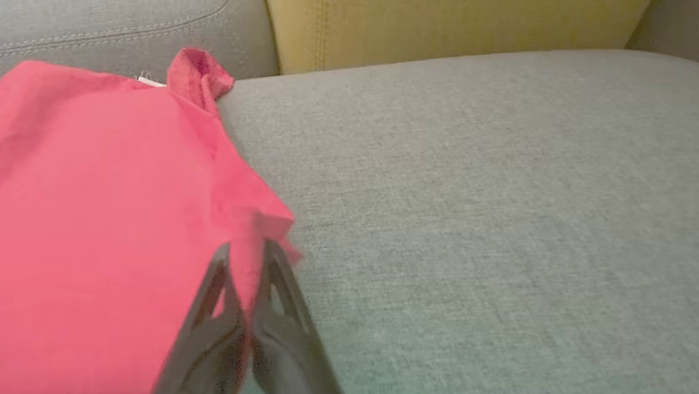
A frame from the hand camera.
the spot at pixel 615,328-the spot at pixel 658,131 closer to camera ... spot at pixel 615,328
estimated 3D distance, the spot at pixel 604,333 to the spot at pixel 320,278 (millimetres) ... 101
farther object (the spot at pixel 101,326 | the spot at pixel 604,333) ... spot at pixel 604,333
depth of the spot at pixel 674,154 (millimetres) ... 265
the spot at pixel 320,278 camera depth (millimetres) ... 186
